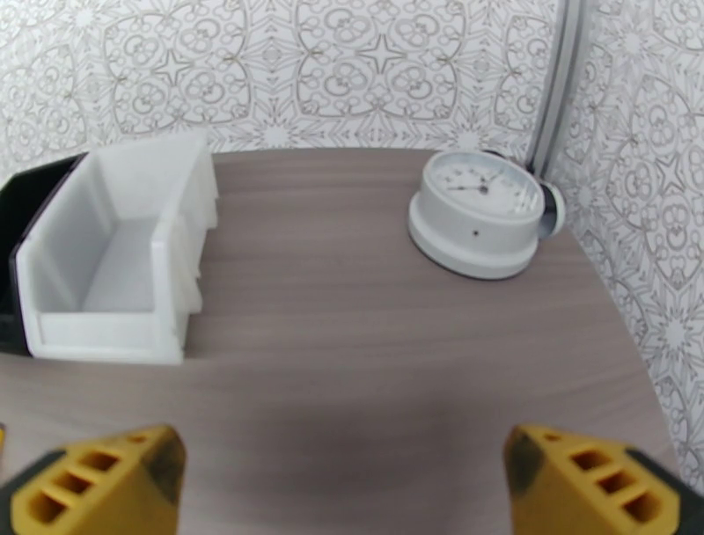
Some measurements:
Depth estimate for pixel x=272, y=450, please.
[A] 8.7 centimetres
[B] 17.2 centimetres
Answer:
[B] 17.2 centimetres
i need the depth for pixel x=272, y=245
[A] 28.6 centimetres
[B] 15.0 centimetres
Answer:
[A] 28.6 centimetres
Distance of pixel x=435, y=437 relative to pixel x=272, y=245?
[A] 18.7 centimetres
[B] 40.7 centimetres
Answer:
[A] 18.7 centimetres
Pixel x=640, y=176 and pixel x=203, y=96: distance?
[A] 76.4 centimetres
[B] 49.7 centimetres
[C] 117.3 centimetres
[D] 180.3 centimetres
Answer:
[B] 49.7 centimetres
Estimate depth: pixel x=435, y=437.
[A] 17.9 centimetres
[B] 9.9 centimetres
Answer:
[A] 17.9 centimetres
